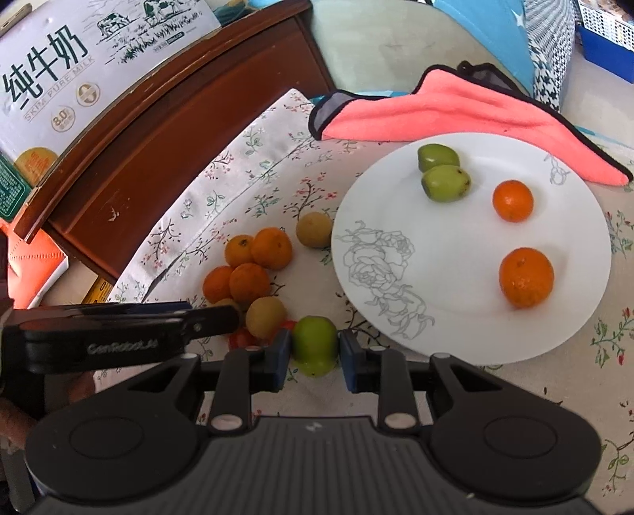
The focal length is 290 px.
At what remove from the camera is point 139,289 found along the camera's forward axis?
11.88 inches

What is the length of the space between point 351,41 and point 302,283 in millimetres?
363

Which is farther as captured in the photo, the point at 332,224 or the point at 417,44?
the point at 417,44

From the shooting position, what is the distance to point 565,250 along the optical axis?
0.140 m

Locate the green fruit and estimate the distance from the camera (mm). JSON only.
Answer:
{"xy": [315, 348], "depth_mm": 130}

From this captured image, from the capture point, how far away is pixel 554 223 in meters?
0.153

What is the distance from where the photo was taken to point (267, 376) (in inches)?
3.58

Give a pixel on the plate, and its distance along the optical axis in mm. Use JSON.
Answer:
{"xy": [455, 316], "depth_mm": 147}

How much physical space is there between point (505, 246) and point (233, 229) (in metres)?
0.246

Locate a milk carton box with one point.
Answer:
[71,75]

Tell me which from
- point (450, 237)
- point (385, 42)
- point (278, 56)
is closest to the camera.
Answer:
point (450, 237)

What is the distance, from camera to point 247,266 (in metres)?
0.213

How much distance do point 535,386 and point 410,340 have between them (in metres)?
0.078

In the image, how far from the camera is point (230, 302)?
0.695 feet

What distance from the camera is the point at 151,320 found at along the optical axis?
13.1 centimetres

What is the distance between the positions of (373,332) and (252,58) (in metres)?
0.369

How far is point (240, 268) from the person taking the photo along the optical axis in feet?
0.703

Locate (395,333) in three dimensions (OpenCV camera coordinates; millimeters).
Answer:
(45, 36, 152)

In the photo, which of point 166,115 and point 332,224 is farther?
point 166,115

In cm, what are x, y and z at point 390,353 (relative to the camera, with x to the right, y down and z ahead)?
(2.6, 2.9, 9.3)
